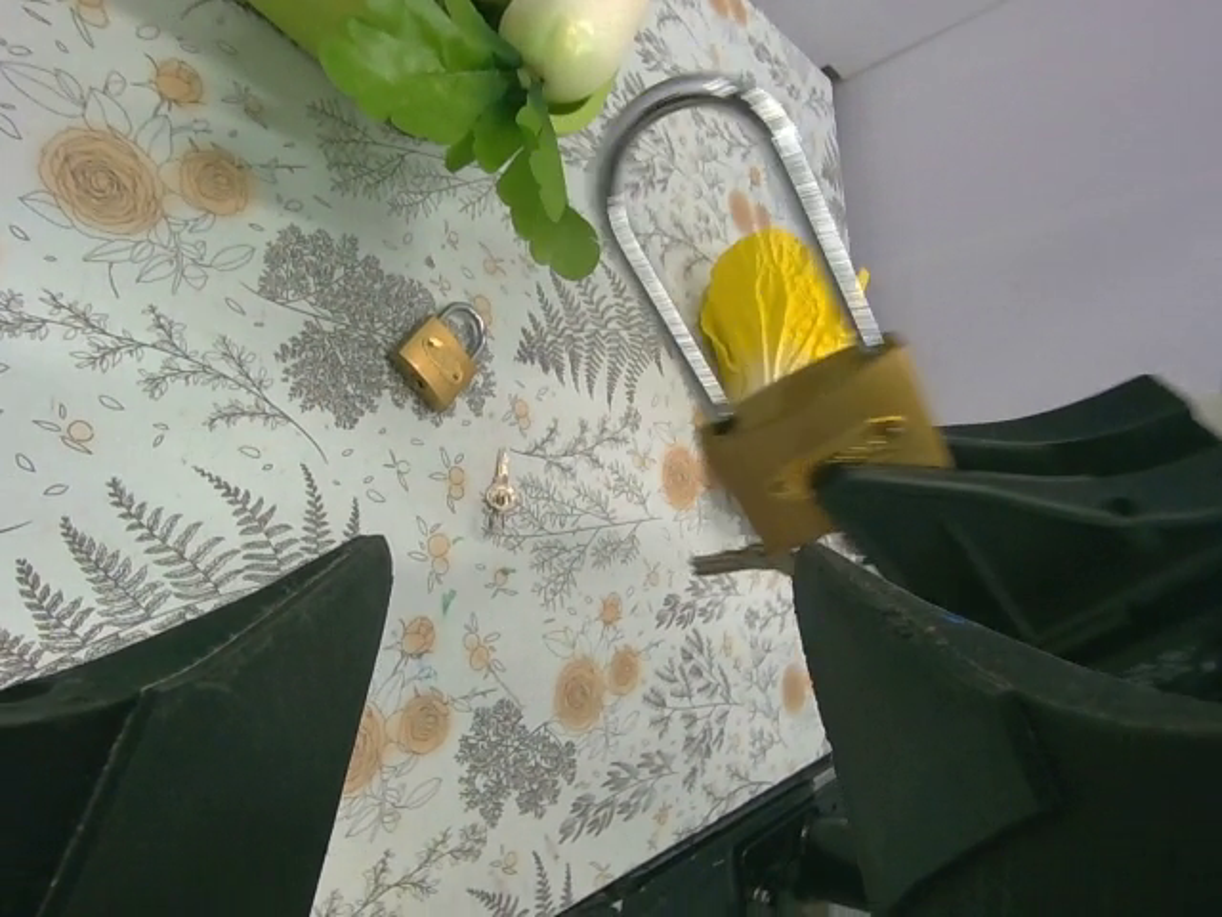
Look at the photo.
[request] Find the small brass padlock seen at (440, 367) in the camera frame (x right, y down, z forward) and report its coordinates in centimetres.
[reply] (-7.5, -4.7, 36.2)
[request] xyz of the key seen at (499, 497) relative to the camera, in centimetres, axes x right, y down, z forward.
[reply] (-5.1, 1.7, 39.4)
